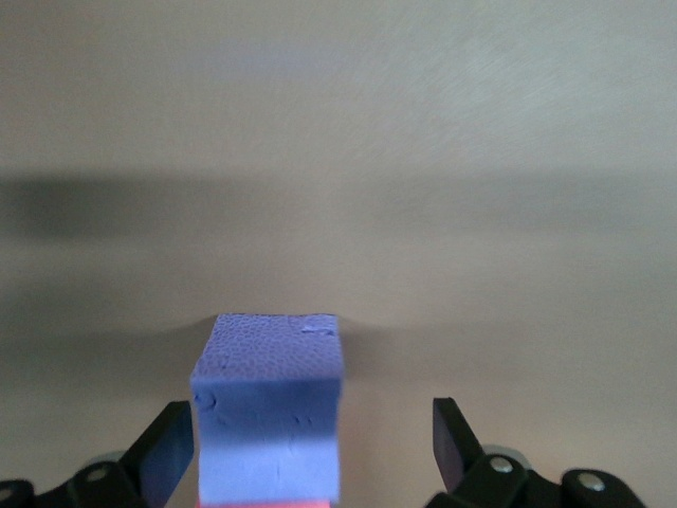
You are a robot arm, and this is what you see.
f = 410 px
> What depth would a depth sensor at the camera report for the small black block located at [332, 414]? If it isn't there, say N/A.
N/A
